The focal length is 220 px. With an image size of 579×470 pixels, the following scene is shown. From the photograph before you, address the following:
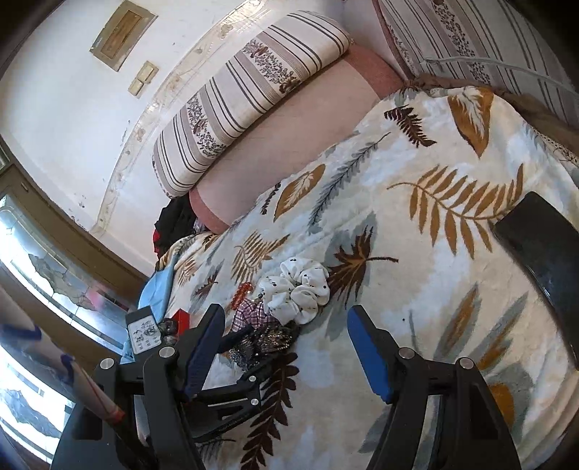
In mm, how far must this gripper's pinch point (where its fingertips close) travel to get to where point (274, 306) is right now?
117

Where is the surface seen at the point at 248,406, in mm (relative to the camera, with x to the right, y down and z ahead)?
(-34, 142, 163)

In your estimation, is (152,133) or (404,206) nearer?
(404,206)

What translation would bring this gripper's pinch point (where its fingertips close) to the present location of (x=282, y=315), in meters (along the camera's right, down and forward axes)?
(-0.005, 0.035, 0.105)

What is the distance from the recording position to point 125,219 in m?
1.10

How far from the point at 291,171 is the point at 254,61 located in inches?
14.12

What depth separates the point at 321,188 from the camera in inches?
16.32

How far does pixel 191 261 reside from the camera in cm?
72.4

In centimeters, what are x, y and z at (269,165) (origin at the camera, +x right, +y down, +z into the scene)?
(-4.8, -24.2, 60.2)

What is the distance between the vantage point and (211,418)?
146 mm

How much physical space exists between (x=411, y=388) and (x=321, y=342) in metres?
0.17

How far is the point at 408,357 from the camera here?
0.07 metres

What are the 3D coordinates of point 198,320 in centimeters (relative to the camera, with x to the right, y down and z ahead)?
(-19.2, 15.6, 44.3)

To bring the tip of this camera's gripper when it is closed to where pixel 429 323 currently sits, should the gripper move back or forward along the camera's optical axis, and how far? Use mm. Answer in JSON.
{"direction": "forward", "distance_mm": 21}

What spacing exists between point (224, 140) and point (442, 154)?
0.52 metres

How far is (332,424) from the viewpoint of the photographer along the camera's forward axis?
149 millimetres

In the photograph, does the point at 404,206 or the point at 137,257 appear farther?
the point at 137,257

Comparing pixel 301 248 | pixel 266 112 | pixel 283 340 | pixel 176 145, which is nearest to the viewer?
pixel 283 340

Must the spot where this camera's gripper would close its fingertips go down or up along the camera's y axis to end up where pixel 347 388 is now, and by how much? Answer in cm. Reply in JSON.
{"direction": "down", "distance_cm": 8.8}

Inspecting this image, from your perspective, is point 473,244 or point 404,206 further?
point 404,206

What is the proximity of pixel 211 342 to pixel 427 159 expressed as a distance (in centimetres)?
32.7

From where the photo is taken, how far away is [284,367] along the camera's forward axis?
0.23 m

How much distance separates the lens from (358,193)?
0.32m

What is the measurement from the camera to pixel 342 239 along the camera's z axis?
11.67 inches

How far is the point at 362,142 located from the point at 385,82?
0.24 m

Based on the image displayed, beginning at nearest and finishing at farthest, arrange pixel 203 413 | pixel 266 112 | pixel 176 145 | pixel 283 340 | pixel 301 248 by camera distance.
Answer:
1. pixel 203 413
2. pixel 283 340
3. pixel 301 248
4. pixel 266 112
5. pixel 176 145

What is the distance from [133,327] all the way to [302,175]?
47.9 cm
